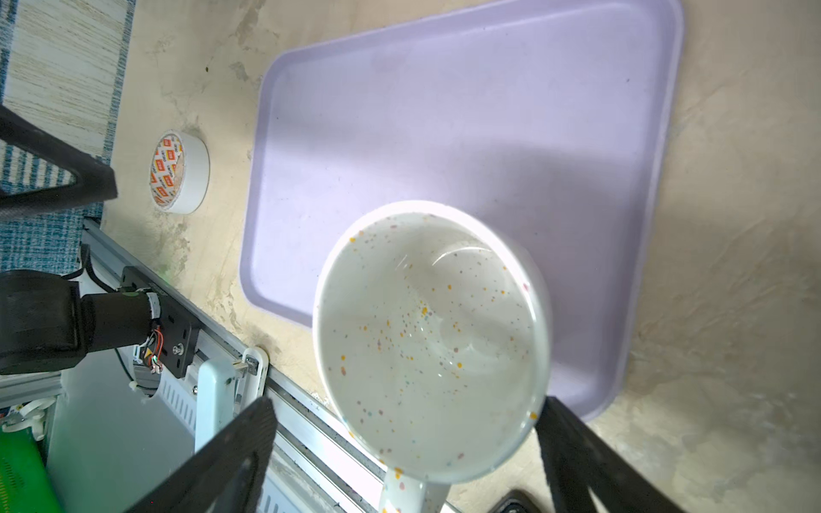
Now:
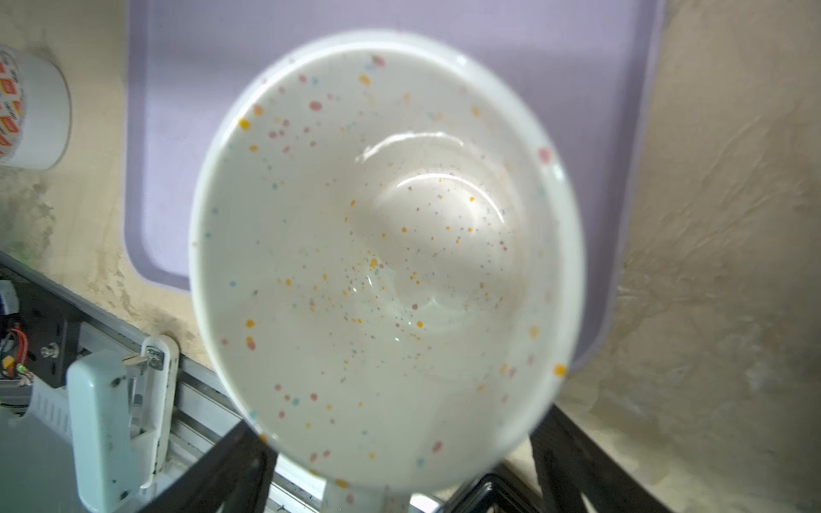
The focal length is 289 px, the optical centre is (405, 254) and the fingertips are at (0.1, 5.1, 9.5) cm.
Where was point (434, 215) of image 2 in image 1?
[474, 277]
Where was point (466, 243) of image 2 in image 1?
[499, 302]
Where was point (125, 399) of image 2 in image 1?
[232, 396]
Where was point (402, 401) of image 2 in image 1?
[438, 425]
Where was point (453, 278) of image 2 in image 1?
[488, 330]
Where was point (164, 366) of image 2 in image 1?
[258, 372]
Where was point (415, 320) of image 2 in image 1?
[456, 361]
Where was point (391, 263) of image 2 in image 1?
[438, 312]
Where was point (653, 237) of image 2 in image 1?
[665, 313]
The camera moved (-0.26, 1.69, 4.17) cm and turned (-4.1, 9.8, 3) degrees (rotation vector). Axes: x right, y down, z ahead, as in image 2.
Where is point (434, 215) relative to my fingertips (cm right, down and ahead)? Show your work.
Same point in image 1: (474, 277)
Lens distortion: small, but non-square pixels can throw off triangulation
Estimated depth ≈ 14.0 cm
Right of the camera = (x − centre x) × depth ÷ focal length = (434 − 405) × 14.0 ÷ 289 = 1.4 cm
Down from the camera = (y − centre y) × depth ÷ focal length = (215 − 254) × 14.0 ÷ 289 = -1.9 cm
Offset = (right, down, depth) − fingertips = (1.4, -1.9, 14.0) − (0.1, 5.1, 9.5) = (1.3, -7.0, 4.5) cm
Between the fingers? no
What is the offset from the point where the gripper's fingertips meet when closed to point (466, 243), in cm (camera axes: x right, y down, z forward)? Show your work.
Same point in image 1: (499, 302)
Lens distortion: small, but non-square pixels can throw off triangulation
Estimated depth ≈ 13.8 cm
Right of the camera = (x − centre x) × depth ÷ focal length = (466 − 405) × 13.8 ÷ 289 = 2.9 cm
Down from the camera = (y − centre y) × depth ÷ focal length = (243 − 254) × 13.8 ÷ 289 = -0.5 cm
Offset = (right, down, depth) − fingertips = (2.9, -0.5, 13.8) − (0.1, 5.1, 9.5) = (2.8, -5.6, 4.3) cm
Between the fingers? no
